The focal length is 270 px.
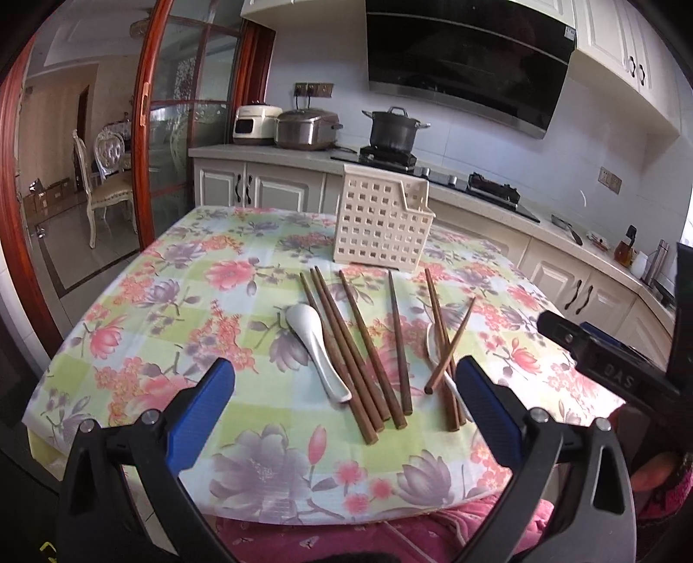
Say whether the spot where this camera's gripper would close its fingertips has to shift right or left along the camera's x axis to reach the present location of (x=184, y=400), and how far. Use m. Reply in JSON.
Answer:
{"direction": "left", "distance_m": 0.056}

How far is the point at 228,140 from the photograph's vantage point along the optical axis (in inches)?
57.02

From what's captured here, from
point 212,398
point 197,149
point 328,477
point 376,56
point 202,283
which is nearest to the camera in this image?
point 212,398

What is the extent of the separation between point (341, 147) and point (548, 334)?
1390 mm

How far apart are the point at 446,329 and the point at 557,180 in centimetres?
134.0

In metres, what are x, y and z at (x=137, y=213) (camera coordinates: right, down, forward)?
(-1.061, -0.368, 1.024)

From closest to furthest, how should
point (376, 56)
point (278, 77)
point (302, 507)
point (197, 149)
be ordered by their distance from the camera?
point (302, 507) < point (376, 56) < point (197, 149) < point (278, 77)

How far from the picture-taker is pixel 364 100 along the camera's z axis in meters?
1.195

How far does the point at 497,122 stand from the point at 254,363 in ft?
4.741

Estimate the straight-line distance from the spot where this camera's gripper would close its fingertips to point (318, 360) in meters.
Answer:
0.131

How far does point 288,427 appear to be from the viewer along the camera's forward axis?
192 mm

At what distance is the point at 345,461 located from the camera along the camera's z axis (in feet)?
0.571

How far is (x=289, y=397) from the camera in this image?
0.711 feet

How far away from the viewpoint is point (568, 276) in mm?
703

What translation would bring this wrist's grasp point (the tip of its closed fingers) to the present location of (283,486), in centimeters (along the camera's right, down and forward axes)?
(-4.4, 11.0, 1.8)

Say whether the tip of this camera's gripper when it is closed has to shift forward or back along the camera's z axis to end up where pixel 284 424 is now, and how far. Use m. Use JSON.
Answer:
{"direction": "forward", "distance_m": 0.063}

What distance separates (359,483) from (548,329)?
180 millimetres

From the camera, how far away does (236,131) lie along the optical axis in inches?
45.19

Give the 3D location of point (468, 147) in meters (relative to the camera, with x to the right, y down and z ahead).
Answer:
(0.626, -0.701, 1.124)

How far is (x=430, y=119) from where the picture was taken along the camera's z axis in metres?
1.127

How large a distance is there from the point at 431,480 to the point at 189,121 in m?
1.718

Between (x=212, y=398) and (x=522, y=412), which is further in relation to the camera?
(x=212, y=398)

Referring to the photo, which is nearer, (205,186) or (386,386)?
(386,386)

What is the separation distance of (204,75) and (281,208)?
1.033 metres

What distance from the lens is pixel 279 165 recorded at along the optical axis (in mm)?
948

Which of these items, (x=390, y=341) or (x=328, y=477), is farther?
(x=390, y=341)

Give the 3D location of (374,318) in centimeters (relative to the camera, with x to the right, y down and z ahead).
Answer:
(3.6, 4.0, 32.9)
